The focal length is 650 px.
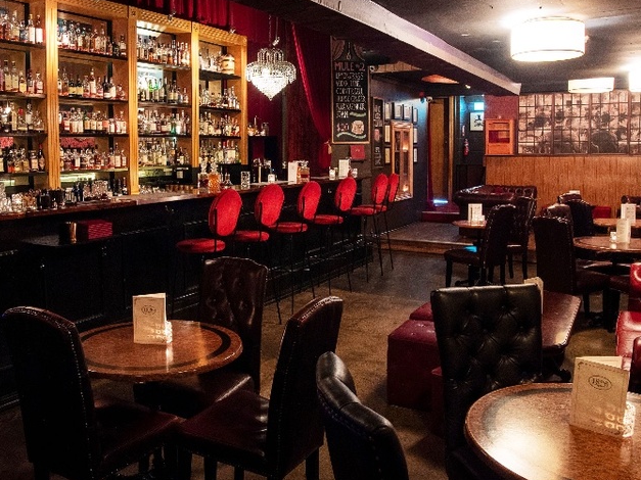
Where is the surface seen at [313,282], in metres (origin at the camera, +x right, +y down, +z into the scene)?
(-0.08, 0.48, 7.49)

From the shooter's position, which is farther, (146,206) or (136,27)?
(136,27)

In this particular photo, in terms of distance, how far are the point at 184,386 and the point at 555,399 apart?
1.76 m

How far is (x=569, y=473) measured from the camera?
173 cm

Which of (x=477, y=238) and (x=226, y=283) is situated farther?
(x=477, y=238)

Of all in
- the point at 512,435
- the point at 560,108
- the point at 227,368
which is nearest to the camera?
the point at 512,435

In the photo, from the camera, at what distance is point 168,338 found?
2.93m

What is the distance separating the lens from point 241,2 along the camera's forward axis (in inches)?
167

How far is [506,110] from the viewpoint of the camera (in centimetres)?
1325

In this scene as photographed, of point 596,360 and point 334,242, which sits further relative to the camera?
point 334,242

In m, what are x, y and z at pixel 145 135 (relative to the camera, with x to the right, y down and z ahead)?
(-1.96, -1.18, 7.33)

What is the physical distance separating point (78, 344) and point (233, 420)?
0.72 m

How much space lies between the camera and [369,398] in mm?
4164

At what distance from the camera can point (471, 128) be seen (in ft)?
50.6

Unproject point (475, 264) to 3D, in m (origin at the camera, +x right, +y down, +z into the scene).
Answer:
(1.54, 0.24, 6.46)

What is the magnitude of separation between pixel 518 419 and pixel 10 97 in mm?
5633

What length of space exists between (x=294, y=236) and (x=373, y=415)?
5952 millimetres

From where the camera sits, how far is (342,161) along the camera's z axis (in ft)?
28.1

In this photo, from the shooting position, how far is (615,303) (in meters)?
5.70

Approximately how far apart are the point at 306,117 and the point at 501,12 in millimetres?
4246

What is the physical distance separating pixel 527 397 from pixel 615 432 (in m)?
0.33

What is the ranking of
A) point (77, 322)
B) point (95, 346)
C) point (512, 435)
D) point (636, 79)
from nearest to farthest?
point (512, 435), point (95, 346), point (77, 322), point (636, 79)

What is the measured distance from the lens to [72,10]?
21.3 ft
